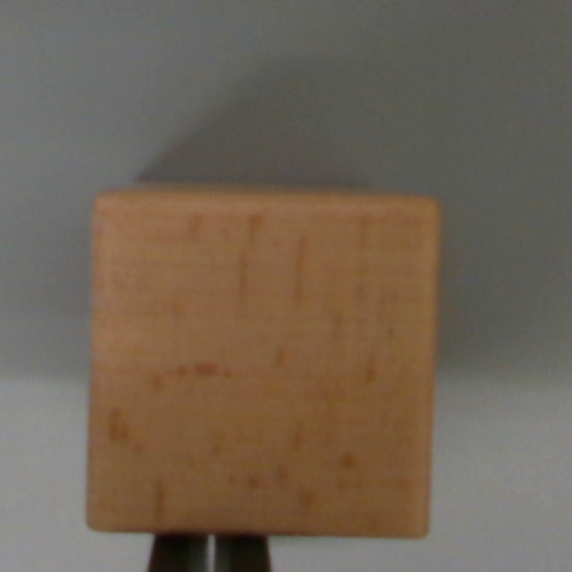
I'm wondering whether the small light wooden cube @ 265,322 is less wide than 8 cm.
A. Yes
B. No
A
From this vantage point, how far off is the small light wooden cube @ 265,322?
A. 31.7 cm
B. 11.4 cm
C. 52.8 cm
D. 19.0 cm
B
